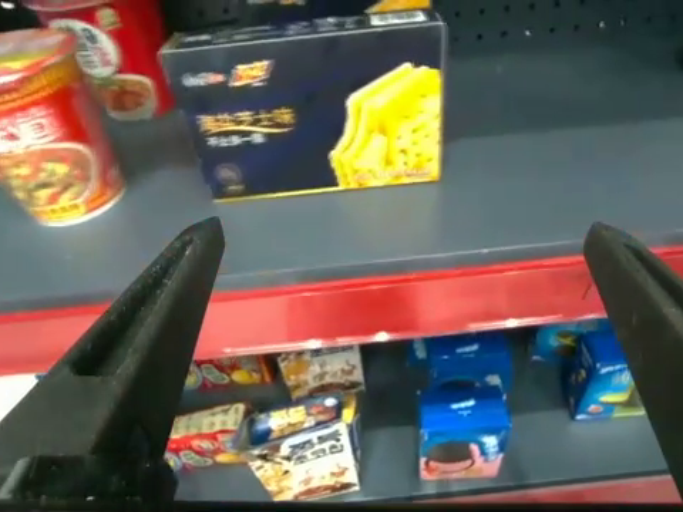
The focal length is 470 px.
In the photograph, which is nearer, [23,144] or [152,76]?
[23,144]

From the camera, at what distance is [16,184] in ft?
1.01

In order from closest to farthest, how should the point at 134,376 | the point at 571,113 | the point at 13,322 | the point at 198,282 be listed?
the point at 134,376 → the point at 198,282 → the point at 13,322 → the point at 571,113

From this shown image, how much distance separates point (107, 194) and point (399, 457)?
469mm

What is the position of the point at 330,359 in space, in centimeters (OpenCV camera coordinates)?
(-1.1, 13.5, 62.4)

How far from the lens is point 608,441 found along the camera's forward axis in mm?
591

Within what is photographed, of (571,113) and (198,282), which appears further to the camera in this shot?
(571,113)

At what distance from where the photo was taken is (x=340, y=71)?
0.27 meters

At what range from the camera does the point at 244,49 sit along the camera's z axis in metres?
0.26

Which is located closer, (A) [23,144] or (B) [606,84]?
(A) [23,144]

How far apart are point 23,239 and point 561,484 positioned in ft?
2.00

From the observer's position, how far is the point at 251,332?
276 millimetres

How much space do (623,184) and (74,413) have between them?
0.33 metres

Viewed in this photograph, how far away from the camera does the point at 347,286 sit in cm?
26.8

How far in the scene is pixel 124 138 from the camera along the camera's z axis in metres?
0.41

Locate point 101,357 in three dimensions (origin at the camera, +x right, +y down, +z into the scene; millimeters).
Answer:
(-41, 18, 85)

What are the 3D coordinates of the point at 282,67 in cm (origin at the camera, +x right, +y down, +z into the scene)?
(-3.2, -10.5, 26.9)

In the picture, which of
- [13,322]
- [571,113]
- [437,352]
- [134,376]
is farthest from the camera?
[437,352]

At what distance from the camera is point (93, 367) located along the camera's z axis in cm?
8.3

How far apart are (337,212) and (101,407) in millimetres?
245

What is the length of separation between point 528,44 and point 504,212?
0.27m

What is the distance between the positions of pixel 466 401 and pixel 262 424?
218 millimetres

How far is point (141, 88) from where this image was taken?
1.368 feet
